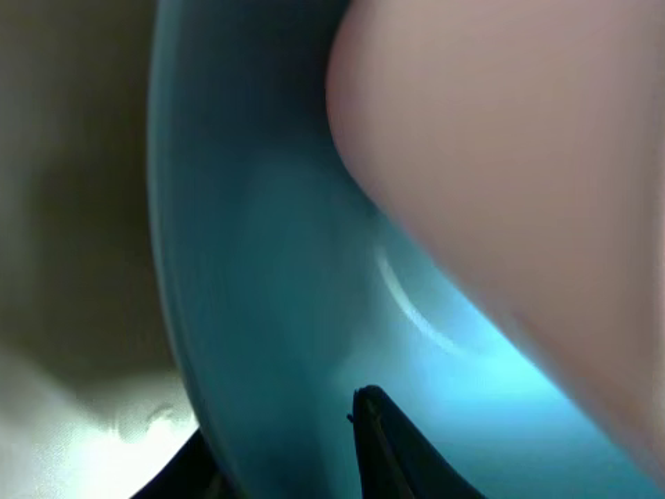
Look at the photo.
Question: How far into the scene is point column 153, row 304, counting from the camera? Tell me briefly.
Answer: Point column 153, row 304 appears at a camera distance of 3.8 in.

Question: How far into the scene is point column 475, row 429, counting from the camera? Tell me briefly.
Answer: Point column 475, row 429 appears at a camera distance of 5.1 in.

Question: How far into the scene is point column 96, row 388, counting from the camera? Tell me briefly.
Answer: Point column 96, row 388 appears at a camera distance of 3.7 in.

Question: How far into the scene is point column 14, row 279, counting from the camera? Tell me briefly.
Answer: Point column 14, row 279 appears at a camera distance of 3.3 in.

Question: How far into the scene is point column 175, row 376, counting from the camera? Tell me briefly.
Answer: Point column 175, row 376 appears at a camera distance of 4.0 in.

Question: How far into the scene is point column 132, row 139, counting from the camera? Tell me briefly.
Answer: Point column 132, row 139 appears at a camera distance of 3.5 in.

